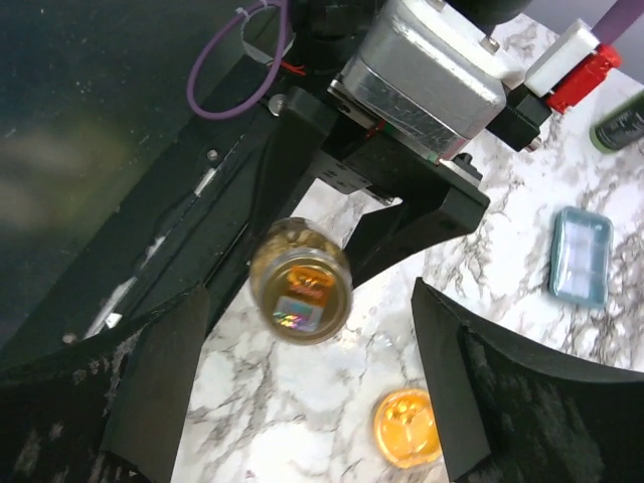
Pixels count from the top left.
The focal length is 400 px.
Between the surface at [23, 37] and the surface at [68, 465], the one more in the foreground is the surface at [68, 465].
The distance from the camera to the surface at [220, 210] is 44.0 cm.
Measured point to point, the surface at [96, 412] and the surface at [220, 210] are 37.5 cm apart.
